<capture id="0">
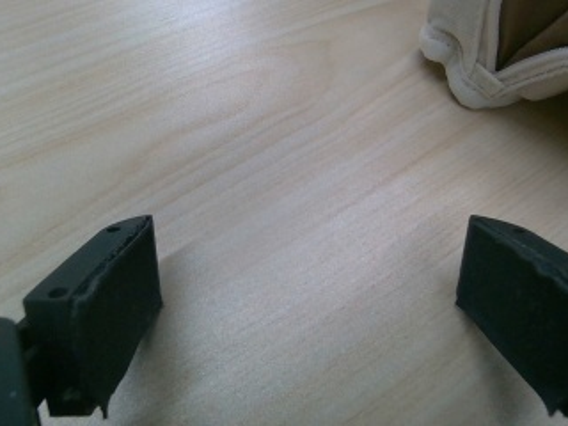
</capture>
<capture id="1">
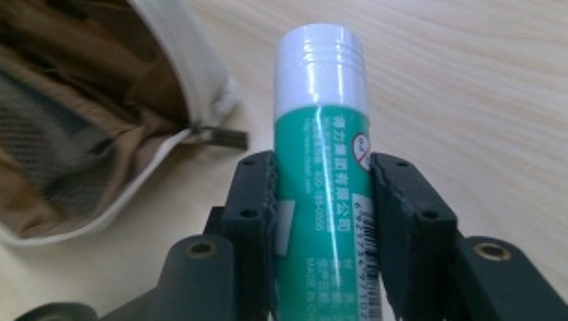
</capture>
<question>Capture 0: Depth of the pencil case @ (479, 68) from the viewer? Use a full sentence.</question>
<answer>The camera sees the pencil case @ (479, 68) at a depth of 13.1 cm.</answer>
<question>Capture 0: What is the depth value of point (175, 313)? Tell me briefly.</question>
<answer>The z-distance from the camera to point (175, 313) is 10.3 cm.</answer>
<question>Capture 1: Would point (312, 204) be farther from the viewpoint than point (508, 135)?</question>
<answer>no</answer>
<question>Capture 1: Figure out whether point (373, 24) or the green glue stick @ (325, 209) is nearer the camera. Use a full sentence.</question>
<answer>Comparing the green glue stick @ (325, 209) with point (373, 24), the nearer to the camera is the green glue stick @ (325, 209).</answer>
